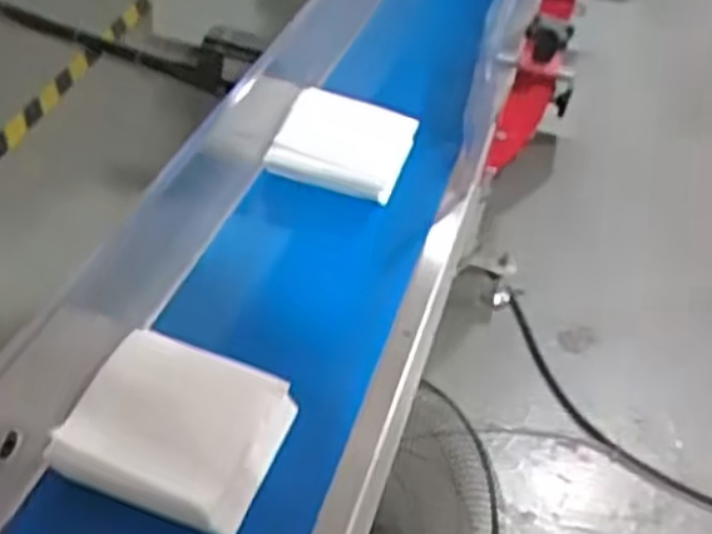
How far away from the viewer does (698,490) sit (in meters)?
1.705

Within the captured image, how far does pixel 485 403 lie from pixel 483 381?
45 mm

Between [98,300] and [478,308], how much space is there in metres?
0.931

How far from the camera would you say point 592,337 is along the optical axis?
74.61 inches

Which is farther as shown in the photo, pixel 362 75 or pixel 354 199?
pixel 362 75

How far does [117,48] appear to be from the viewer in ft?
7.955

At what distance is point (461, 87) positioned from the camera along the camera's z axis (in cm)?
100.1

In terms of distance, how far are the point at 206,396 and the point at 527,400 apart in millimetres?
1549

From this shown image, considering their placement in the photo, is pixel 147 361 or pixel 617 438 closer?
pixel 147 361

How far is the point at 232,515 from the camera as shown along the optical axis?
50.6cm

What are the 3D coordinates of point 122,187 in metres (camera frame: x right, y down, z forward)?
(-0.553, -0.188, 2.179)

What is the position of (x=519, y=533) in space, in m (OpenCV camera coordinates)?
(0.268, 0.437, 1.543)

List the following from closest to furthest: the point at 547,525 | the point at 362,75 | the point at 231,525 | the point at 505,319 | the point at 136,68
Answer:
the point at 231,525 → the point at 362,75 → the point at 547,525 → the point at 505,319 → the point at 136,68

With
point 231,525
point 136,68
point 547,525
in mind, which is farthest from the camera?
point 136,68

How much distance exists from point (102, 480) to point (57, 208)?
5.460ft

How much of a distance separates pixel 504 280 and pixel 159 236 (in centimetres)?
94.6

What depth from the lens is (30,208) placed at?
6.664 feet

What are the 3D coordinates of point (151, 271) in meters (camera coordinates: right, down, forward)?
(-0.269, 0.006, 1.215)

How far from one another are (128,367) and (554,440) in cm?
127.1

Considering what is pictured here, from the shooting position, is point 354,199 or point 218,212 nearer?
point 354,199

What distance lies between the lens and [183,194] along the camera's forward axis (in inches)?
44.69

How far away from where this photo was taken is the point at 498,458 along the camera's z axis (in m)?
1.640

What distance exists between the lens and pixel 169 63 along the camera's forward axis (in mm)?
2427
